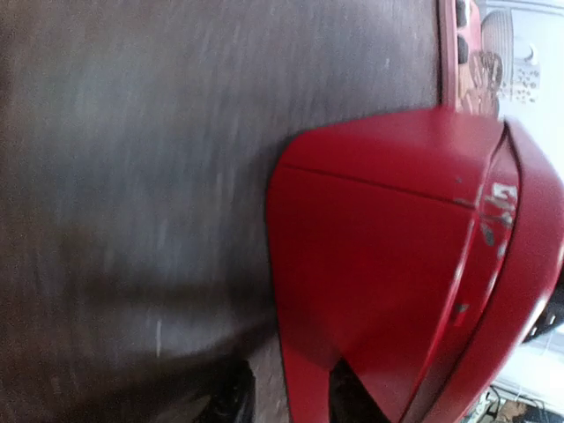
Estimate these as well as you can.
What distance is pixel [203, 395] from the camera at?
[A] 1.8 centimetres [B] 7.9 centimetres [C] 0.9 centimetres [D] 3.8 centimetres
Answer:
[B] 7.9 centimetres
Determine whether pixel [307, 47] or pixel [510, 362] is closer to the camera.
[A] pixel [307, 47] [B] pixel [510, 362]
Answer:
[A] pixel [307, 47]
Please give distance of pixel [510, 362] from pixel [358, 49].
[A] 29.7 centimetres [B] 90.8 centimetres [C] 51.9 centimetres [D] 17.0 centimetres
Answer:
[B] 90.8 centimetres
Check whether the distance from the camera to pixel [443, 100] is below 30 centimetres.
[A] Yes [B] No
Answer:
[A] Yes
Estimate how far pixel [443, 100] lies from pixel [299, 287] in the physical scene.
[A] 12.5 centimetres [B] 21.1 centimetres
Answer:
[B] 21.1 centimetres
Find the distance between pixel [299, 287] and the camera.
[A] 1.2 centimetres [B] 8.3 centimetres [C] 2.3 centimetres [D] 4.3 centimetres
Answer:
[B] 8.3 centimetres
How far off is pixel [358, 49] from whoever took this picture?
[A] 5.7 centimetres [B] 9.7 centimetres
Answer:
[B] 9.7 centimetres
